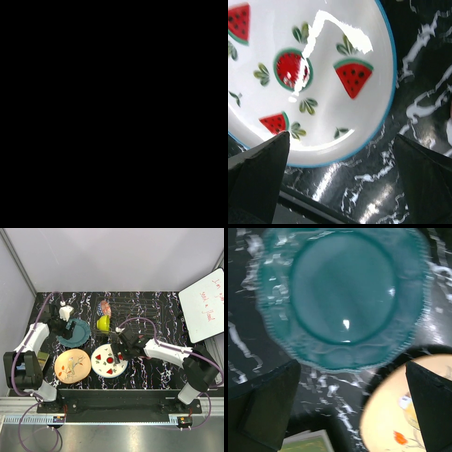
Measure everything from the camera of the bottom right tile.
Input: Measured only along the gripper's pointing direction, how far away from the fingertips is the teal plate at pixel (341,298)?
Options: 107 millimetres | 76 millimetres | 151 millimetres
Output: 107 millimetres
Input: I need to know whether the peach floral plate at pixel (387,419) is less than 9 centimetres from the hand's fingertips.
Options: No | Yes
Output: No
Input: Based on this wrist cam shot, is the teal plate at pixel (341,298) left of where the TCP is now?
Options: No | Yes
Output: Yes
